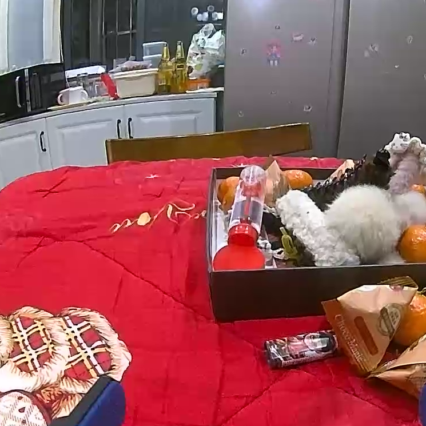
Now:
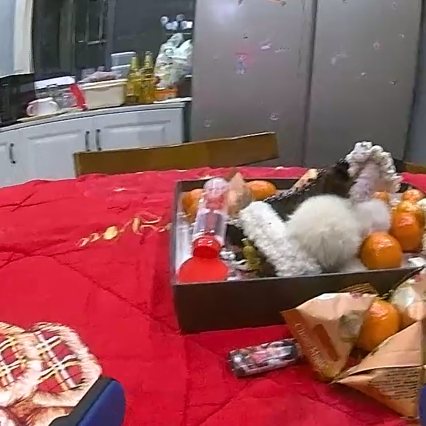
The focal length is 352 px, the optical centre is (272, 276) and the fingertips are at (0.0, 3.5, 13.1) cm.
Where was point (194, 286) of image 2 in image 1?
[230, 273]
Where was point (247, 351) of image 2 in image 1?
[283, 342]
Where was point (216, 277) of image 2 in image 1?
[253, 265]
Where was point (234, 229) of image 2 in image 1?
[271, 218]
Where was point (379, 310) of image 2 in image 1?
[418, 304]
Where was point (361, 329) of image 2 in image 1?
[400, 323]
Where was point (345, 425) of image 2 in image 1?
[380, 422]
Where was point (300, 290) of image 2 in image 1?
[339, 280]
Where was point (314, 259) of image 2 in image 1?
[353, 250]
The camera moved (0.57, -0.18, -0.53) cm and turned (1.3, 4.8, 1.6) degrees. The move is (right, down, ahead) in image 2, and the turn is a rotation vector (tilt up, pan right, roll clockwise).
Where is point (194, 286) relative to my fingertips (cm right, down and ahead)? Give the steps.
In image 1: (230, 273)
Lens distortion: small
Corrected for the turn = (230, 273) rotated by (-1.3, -4.8, -1.6) degrees = (200, 283)
Parallax in x = 200 - 194 = 6 px, too small to triangulate
Depth by eye: about 21.5 cm
Right of the camera = (x - centre x) * depth / focal length = (194 - 272) * 21.5 / 352 = -4.8 cm
Down from the camera = (y - centre y) * depth / focal length = (286 - 276) * 21.5 / 352 = 0.6 cm
Offset = (right, down, depth) - fingertips = (-4.8, 0.6, 21.5) - (0.0, 3.5, 13.1) = (-4.8, -2.9, 8.4) cm
Would the fingertips close on that exact spot? no
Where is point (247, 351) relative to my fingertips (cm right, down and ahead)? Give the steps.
In image 1: (283, 342)
Lens distortion: small
Corrected for the turn = (283, 342) rotated by (-1.3, -4.8, -1.6) degrees = (255, 350)
Parallax in x = 255 - 247 = 8 px, too small to triangulate
Depth by eye: about 21.2 cm
Right of the camera = (x - centre x) * depth / focal length = (247 - 272) * 21.2 / 352 = -1.5 cm
Down from the camera = (y - centre y) * depth / focal length = (351 - 276) * 21.2 / 352 = 4.5 cm
Offset = (right, down, depth) - fingertips = (-1.5, 4.5, 21.2) - (0.0, 3.5, 13.1) = (-1.5, 1.0, 8.1) cm
Would the fingertips close on that exact spot? no
